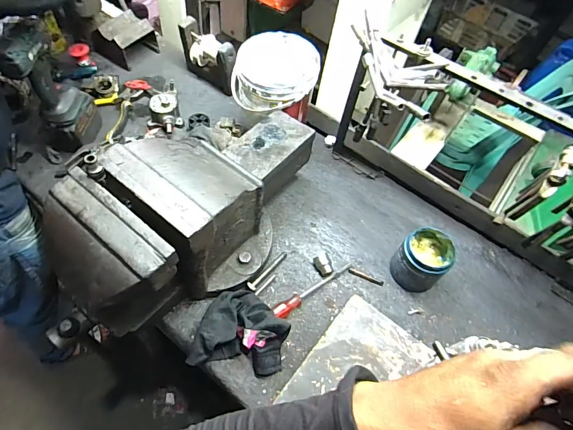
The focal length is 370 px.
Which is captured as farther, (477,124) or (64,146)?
(477,124)

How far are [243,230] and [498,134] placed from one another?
1215 mm

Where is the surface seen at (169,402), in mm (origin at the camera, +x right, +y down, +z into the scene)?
(-427, 682, 1335)

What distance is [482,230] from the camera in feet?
2.86

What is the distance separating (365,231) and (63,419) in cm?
123.6

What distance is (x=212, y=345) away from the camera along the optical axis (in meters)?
0.61

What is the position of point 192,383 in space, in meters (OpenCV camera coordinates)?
(-0.349, 0.625, 1.363)

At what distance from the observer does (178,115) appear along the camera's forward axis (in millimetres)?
941

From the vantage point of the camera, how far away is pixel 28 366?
1297mm

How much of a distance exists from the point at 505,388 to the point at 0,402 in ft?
5.30

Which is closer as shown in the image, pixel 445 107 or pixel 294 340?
pixel 294 340

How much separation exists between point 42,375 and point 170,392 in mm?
460

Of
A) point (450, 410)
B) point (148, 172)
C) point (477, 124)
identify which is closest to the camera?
point (450, 410)

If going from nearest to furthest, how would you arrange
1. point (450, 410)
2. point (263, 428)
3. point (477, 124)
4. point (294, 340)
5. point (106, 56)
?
point (450, 410) → point (263, 428) → point (294, 340) → point (106, 56) → point (477, 124)

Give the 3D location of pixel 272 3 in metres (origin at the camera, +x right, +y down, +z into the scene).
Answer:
(-0.043, -0.613, 1.081)

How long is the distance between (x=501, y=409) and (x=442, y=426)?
3.5 cm

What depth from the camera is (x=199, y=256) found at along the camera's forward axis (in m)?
0.57

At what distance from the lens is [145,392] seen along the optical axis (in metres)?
1.35

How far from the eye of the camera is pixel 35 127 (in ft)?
2.98

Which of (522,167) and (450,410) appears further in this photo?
(522,167)

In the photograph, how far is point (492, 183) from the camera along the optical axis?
1719mm

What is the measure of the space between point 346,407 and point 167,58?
1086 mm

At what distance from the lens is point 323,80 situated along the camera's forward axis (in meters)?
1.02
